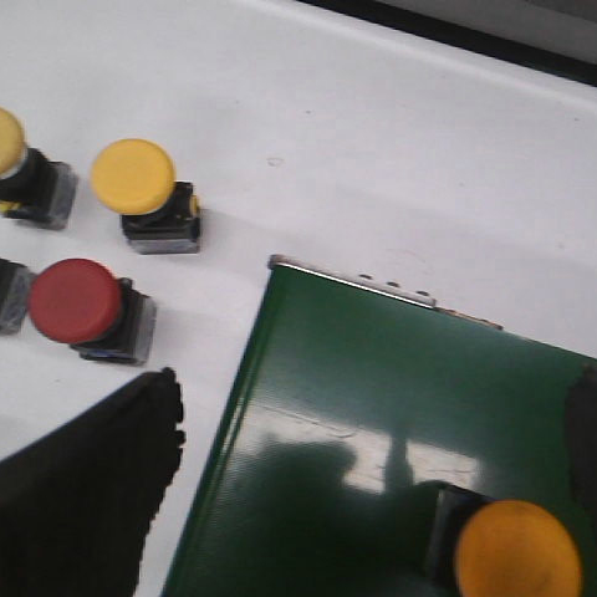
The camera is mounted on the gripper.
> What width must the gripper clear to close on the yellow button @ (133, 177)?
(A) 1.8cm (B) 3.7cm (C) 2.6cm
(B) 3.7cm
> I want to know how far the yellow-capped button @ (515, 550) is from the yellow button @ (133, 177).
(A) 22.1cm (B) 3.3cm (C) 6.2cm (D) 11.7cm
(A) 22.1cm
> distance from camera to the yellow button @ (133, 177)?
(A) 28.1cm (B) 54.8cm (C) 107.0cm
(A) 28.1cm
